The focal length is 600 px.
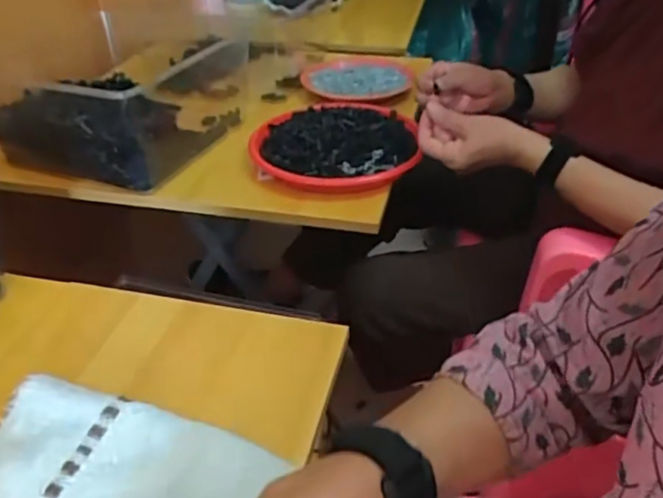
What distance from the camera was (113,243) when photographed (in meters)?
1.150

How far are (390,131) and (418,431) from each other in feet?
1.906

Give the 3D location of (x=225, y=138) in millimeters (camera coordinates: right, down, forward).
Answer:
(-155, -163, 877)

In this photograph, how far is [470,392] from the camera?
1.148ft

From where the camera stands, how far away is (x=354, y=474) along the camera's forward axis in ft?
0.976

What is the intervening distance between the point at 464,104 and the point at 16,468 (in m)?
0.589

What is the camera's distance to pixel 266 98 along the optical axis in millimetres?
976

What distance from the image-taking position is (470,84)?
76.2 cm

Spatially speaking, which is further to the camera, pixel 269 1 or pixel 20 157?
pixel 269 1

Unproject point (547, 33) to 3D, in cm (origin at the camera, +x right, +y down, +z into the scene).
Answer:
(70.4, -70.2, 192.0)

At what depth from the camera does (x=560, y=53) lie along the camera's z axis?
6.570 feet

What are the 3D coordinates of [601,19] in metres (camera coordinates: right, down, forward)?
(0.363, -0.307, 0.790)

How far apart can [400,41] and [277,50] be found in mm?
824

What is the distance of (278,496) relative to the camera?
0.950ft

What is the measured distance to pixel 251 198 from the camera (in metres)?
0.735

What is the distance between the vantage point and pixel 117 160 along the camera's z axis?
736 mm

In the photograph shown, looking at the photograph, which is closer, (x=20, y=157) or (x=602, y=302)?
(x=602, y=302)

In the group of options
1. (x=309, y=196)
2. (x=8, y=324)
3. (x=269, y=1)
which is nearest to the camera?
(x=8, y=324)

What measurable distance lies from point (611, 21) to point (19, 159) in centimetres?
80.4

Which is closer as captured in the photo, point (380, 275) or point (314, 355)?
point (314, 355)

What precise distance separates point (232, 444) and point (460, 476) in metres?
0.191

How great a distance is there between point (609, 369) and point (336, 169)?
47.9 cm

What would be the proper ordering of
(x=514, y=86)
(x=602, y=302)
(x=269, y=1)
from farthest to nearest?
(x=269, y=1) → (x=514, y=86) → (x=602, y=302)
